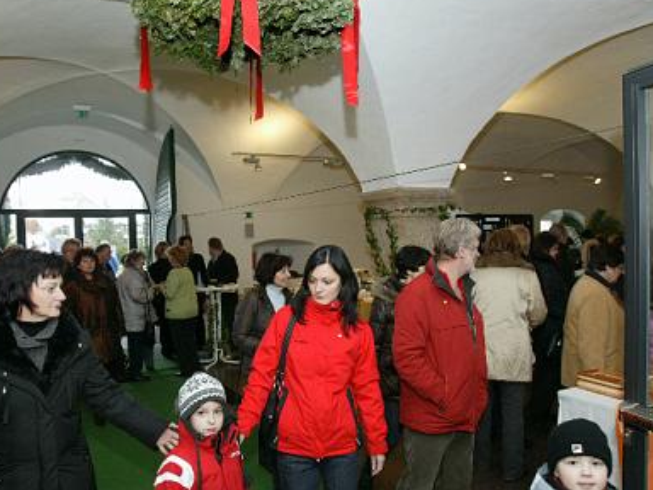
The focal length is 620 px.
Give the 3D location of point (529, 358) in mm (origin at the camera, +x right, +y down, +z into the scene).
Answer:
(1350, 755, 4134)

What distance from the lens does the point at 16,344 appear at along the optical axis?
212 cm

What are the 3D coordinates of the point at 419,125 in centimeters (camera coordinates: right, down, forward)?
(101, -130, 686)

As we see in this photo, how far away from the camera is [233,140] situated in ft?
39.0

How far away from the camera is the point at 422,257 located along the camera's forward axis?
4.16 m

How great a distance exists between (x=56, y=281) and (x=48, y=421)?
48cm

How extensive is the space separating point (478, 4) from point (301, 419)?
441 cm

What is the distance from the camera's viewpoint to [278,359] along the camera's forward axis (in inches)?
105

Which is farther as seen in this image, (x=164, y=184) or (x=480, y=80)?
(x=164, y=184)

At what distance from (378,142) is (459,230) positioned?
4.21 meters

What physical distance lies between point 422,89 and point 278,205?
8.39 meters

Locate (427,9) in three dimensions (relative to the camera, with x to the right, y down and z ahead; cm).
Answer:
(89, -206, 559)

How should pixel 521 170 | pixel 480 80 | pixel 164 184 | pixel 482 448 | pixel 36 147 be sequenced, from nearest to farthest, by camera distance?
pixel 482 448, pixel 480 80, pixel 164 184, pixel 36 147, pixel 521 170

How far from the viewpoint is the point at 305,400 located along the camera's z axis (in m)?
2.56

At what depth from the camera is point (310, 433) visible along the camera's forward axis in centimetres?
253

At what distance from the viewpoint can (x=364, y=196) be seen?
7720mm

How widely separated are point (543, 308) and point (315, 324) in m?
2.33

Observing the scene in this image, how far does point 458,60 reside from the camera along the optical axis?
6281 mm

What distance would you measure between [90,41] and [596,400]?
21.1 feet

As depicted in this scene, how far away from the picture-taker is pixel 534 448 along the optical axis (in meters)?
4.94

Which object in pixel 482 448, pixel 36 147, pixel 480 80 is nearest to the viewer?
pixel 482 448

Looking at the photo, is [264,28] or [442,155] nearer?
[264,28]

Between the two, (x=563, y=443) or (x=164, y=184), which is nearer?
(x=563, y=443)
